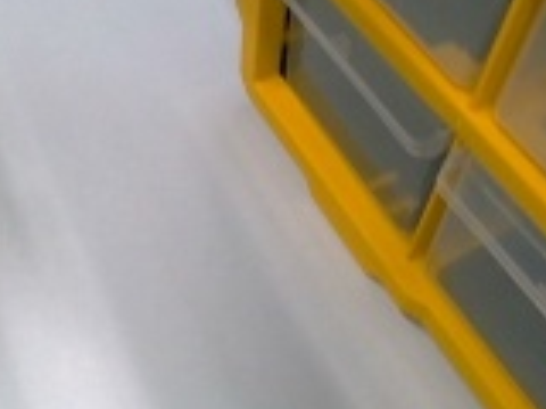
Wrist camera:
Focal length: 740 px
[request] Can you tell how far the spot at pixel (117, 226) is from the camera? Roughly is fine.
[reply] 355mm
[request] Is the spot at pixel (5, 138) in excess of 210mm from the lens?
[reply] yep
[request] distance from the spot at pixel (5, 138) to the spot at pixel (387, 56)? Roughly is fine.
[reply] 211mm
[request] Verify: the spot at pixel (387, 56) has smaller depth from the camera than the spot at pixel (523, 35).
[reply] nope
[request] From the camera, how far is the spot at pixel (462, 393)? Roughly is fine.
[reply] 322mm
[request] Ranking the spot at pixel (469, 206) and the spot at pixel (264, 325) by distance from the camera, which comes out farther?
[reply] the spot at pixel (264, 325)
